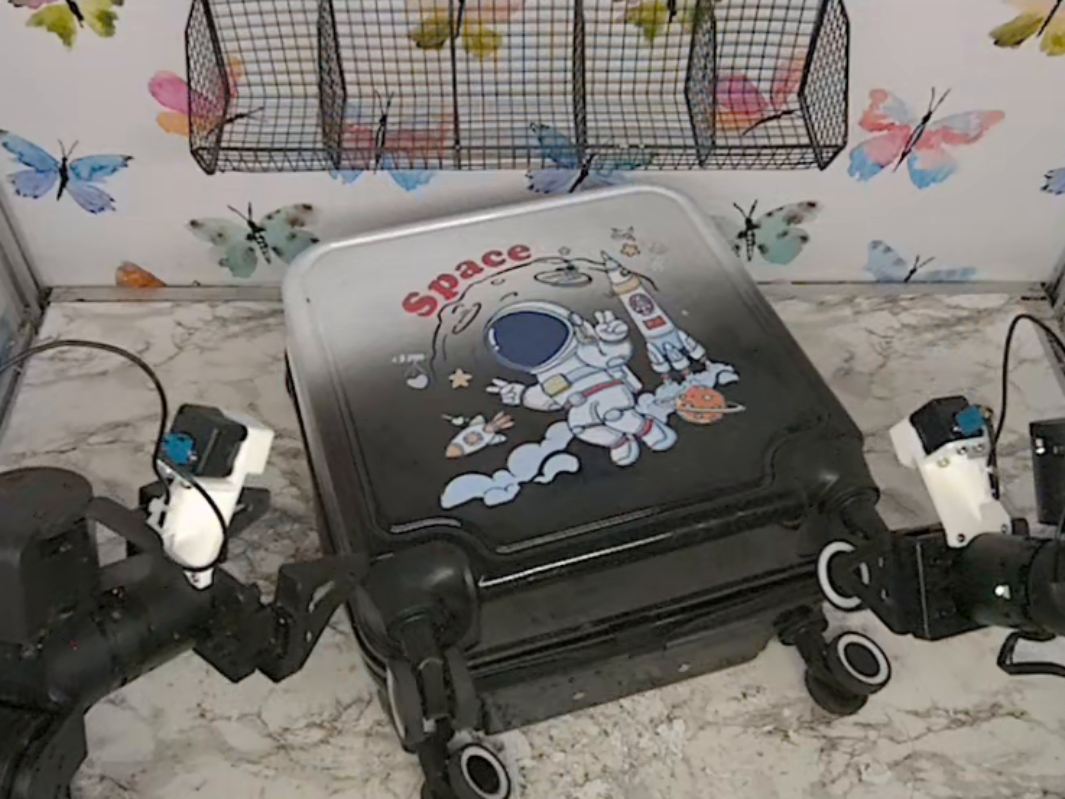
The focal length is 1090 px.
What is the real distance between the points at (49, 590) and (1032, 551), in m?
0.54
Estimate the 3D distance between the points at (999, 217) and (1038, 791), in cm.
60.6
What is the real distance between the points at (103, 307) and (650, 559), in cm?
75.3
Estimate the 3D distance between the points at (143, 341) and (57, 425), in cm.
13.2
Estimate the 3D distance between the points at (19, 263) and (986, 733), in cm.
107.4
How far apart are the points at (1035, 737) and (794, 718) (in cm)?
19.9
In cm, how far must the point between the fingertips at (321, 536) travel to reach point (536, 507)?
15.9
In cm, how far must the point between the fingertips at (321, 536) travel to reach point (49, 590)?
20.1
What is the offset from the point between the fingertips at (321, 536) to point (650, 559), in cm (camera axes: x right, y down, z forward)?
21.7, 2.6, 7.8
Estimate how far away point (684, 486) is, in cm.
76.5
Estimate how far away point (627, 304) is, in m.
0.89
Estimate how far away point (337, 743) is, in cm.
90.6
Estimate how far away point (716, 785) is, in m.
0.88
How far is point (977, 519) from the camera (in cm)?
68.3
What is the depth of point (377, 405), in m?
0.81
